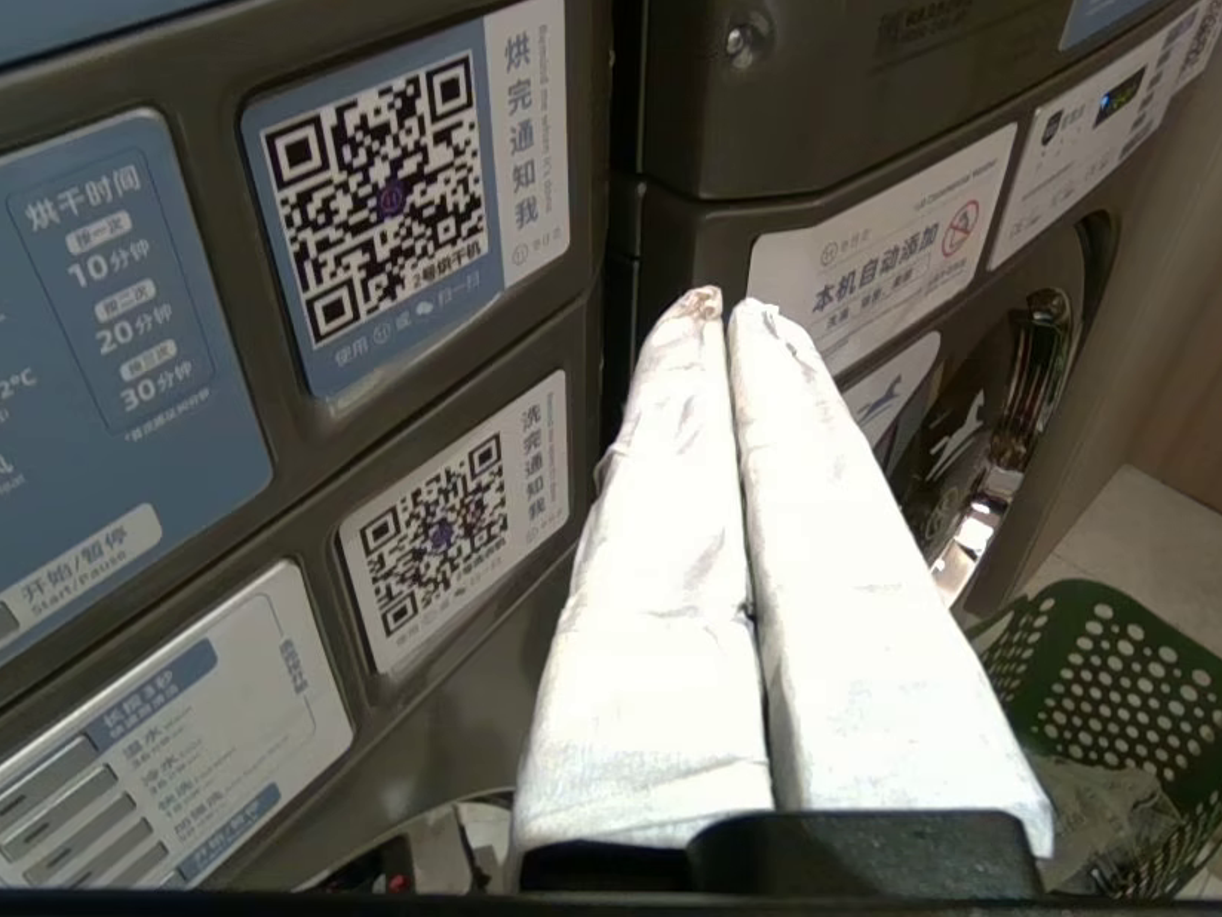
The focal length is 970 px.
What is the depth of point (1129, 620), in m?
1.090
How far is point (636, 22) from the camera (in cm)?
35.1
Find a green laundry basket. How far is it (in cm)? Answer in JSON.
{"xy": [1118, 696], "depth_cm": 113.2}
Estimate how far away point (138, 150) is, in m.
0.184
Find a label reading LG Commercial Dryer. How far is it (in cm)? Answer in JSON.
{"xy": [407, 155], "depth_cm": 24.4}
